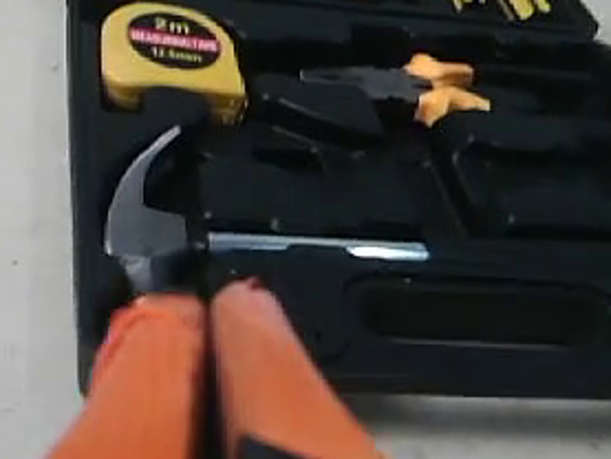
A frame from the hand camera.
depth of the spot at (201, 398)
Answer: 0.10 m
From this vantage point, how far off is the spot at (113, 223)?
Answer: 0.36 m
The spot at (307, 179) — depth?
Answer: 0.41 m
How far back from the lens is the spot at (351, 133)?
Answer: 0.43 m
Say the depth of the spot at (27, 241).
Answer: 0.39 m
